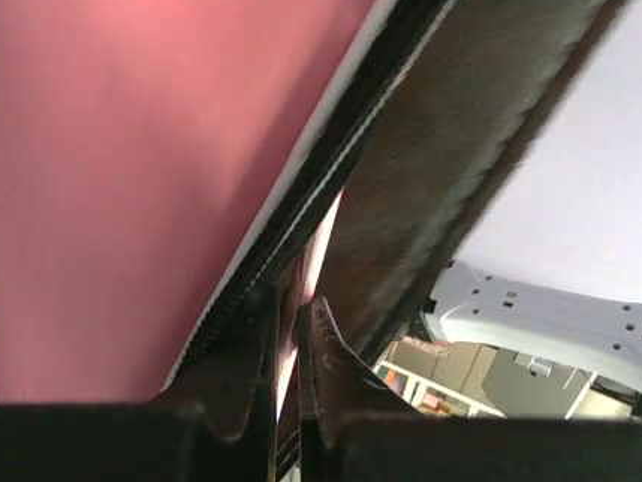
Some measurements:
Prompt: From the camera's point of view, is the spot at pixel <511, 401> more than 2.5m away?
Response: No

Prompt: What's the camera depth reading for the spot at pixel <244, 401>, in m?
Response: Approximately 0.08m

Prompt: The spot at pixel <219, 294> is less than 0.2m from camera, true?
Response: Yes

